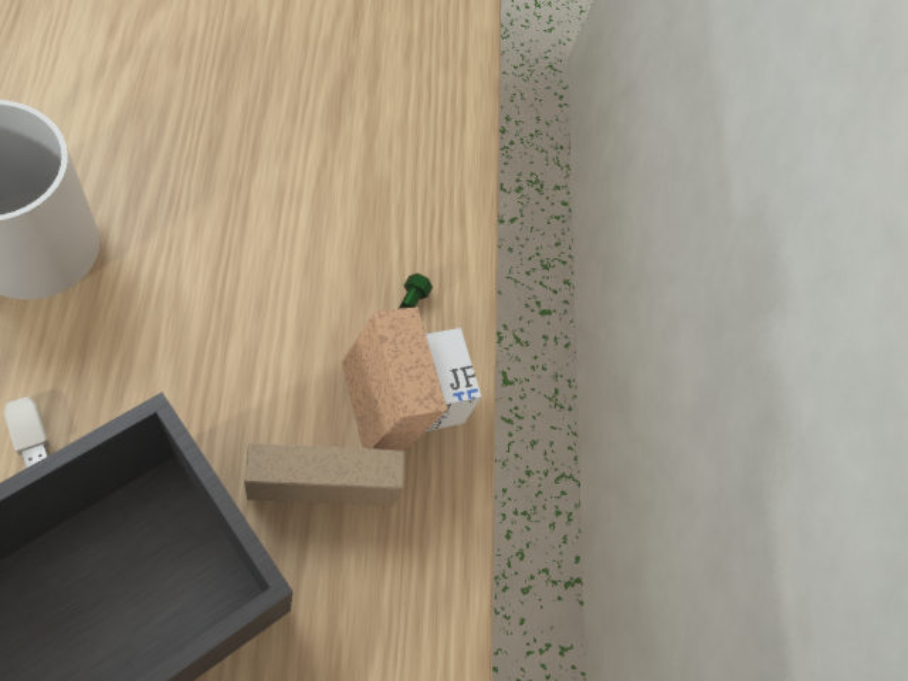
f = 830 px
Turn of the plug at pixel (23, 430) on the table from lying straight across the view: 65°
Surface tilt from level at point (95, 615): 0°
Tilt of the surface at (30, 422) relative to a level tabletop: 1°
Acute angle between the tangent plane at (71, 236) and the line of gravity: 0°
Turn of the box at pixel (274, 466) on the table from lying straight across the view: 0°
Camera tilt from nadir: 26°
